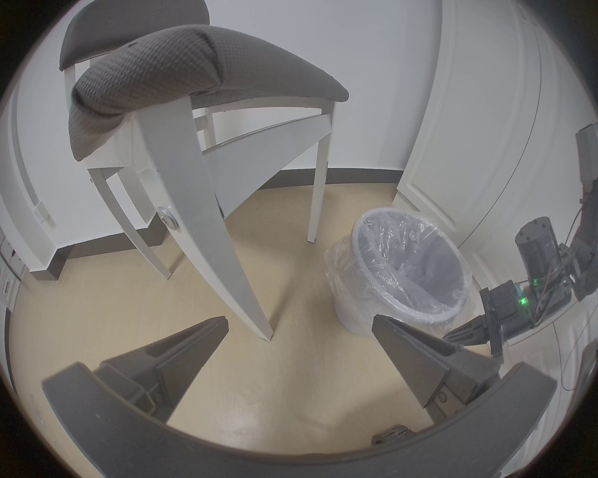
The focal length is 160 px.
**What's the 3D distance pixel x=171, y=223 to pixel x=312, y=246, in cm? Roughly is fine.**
49 cm.

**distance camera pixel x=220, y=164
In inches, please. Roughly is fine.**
3 in.

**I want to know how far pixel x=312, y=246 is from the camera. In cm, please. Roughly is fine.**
54 cm.

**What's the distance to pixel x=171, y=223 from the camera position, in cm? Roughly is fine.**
7 cm.

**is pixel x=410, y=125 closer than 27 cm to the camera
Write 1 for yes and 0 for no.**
0

